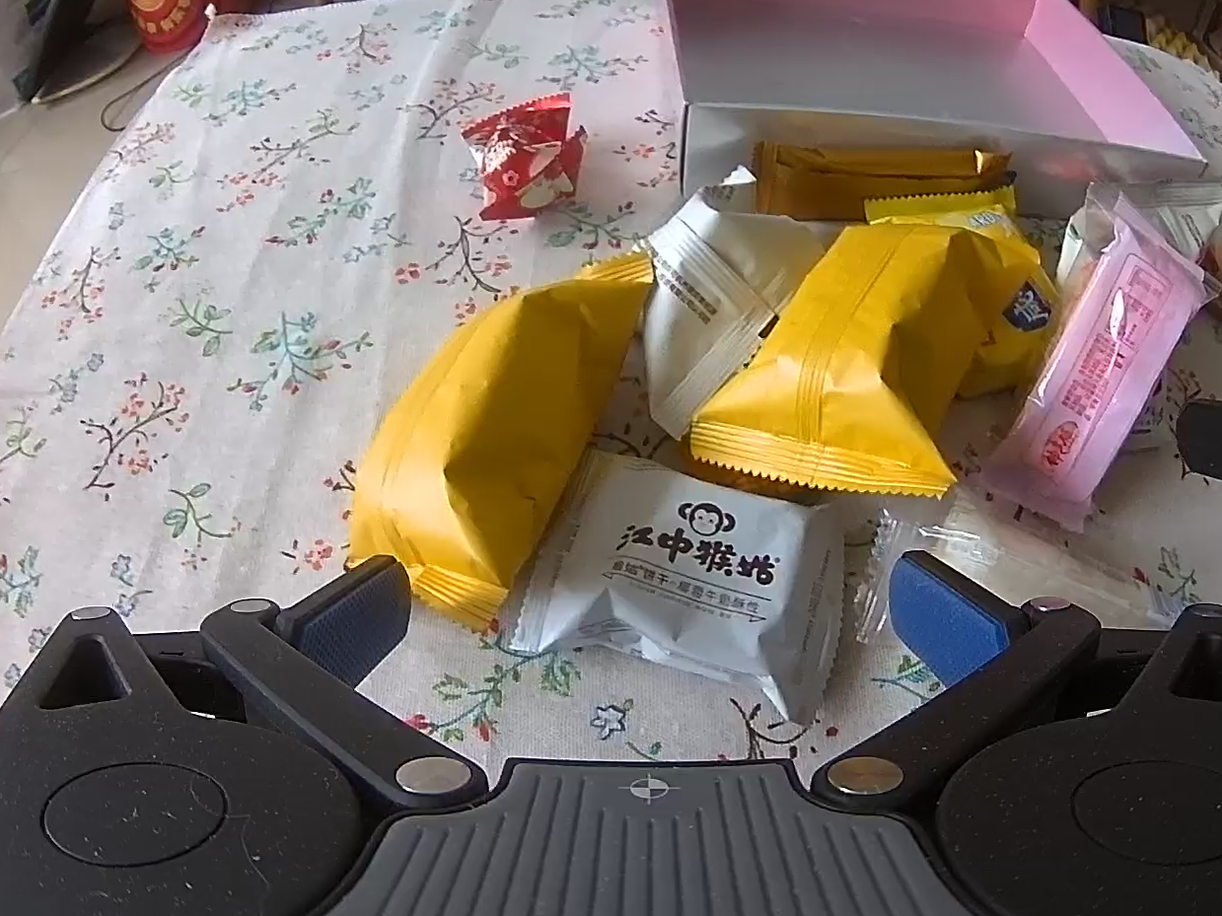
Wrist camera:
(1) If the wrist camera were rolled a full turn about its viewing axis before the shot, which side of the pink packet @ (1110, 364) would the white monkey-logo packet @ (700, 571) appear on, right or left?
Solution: left
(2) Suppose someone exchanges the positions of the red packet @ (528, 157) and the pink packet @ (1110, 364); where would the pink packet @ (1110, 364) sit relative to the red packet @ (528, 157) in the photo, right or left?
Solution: left
